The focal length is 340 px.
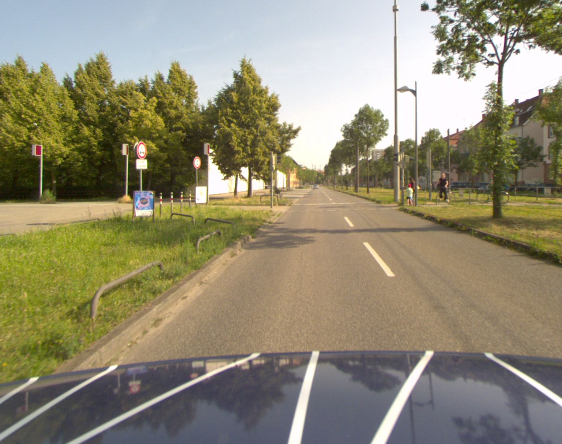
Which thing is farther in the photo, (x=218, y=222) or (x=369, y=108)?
(x=369, y=108)

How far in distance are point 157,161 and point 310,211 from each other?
44.5 ft

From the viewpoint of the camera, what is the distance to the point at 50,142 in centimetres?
2449

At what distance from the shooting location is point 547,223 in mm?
10641

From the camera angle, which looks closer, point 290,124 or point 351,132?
point 290,124

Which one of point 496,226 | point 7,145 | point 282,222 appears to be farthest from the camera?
point 7,145

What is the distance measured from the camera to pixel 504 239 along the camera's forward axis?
7.61 meters

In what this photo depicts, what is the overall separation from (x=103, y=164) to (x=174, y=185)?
7.35 meters

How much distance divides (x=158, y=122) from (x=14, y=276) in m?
21.0

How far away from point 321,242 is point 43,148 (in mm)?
23473

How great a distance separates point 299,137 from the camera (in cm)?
3062

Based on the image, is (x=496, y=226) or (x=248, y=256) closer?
(x=248, y=256)

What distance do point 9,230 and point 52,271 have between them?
322 inches

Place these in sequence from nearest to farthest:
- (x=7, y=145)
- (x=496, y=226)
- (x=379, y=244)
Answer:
(x=379, y=244), (x=496, y=226), (x=7, y=145)

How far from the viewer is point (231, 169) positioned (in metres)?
24.8

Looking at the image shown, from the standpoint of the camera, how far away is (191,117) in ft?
103

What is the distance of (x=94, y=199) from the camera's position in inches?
1115

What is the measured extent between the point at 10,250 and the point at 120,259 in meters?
2.70

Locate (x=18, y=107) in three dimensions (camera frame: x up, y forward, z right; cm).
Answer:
(833, 2546, -1851)

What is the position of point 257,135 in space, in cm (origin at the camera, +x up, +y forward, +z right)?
(639, 2446, -158)

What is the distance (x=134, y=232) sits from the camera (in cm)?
1026

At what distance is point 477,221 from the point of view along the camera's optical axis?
35.6 ft

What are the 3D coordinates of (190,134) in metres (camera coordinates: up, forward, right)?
(7.54, 28.90, -7.48)
